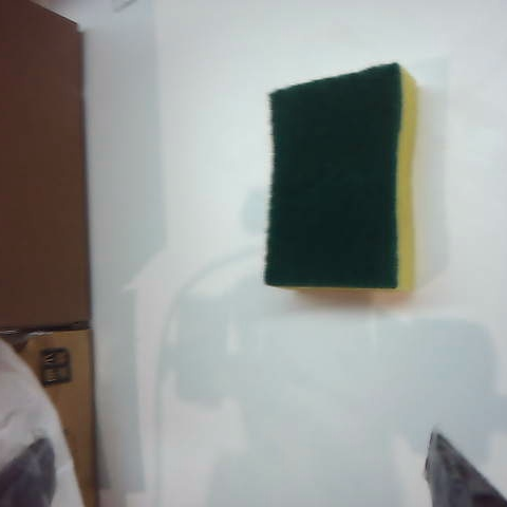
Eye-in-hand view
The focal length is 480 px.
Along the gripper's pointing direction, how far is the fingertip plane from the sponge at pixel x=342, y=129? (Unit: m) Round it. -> 0.17 m.
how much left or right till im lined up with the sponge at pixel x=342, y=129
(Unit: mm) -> 33 mm right.
